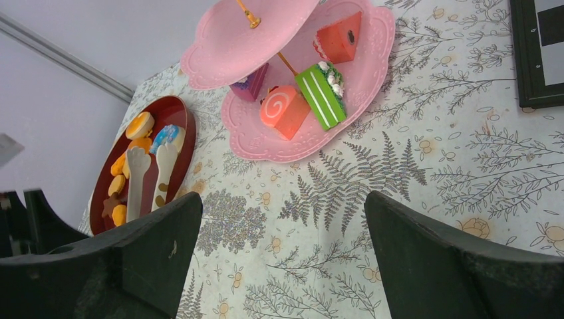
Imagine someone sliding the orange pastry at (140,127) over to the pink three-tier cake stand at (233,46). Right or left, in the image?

right

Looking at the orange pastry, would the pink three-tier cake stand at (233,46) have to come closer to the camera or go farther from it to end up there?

farther

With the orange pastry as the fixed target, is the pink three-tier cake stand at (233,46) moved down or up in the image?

down

